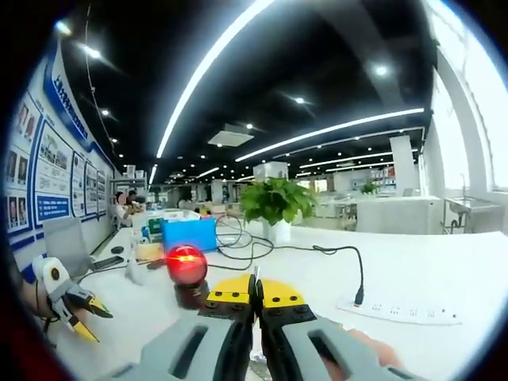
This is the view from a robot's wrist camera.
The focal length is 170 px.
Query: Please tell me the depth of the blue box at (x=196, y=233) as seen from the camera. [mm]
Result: 626 mm.
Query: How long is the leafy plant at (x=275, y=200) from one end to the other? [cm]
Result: Roughly 32.4 cm.
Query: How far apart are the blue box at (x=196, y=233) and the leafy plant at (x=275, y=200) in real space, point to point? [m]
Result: Roughly 0.359 m.
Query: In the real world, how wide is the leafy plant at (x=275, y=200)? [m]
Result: 0.189 m wide.
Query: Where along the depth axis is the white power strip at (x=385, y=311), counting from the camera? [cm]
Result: That's 19.6 cm.
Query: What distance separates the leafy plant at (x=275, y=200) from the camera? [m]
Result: It's 0.719 m away.
